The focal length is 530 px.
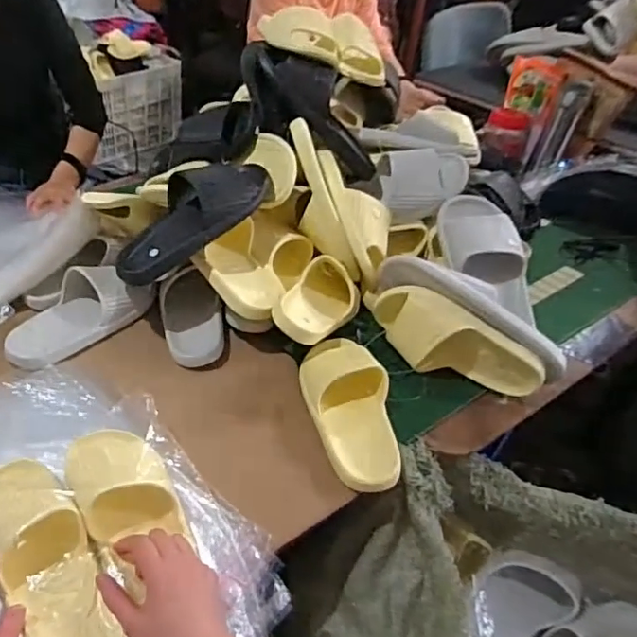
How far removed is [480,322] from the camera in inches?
31.80

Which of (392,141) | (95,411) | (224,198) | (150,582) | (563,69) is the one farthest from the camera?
(563,69)

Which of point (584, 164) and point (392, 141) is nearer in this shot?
point (392, 141)

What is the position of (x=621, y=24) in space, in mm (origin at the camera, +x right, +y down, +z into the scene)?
(834, -820, 1889)

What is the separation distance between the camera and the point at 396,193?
1.009 meters

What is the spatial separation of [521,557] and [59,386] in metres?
0.717

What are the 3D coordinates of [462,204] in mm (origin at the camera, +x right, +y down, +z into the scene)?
(225, -178, 996)

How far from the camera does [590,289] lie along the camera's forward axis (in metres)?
1.261

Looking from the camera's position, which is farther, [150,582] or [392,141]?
[392,141]

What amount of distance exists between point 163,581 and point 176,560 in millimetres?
25

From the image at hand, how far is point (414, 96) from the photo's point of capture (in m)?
1.565

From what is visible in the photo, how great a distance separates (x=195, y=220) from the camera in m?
0.796

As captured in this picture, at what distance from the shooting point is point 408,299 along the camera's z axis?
837mm

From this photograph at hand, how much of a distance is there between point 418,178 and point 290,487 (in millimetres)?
603

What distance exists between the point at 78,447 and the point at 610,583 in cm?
78.2

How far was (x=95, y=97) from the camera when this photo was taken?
4.546 ft

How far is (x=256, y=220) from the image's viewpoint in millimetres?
990

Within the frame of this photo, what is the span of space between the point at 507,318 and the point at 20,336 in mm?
710

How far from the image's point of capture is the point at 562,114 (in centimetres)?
155.0

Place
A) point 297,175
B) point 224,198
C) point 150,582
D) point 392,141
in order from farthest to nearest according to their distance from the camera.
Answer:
point 392,141
point 297,175
point 224,198
point 150,582

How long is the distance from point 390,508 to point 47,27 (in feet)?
4.378

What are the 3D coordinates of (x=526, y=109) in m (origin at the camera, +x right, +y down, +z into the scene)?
(0.516, -0.526, 1.633)

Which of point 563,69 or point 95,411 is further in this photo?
point 563,69
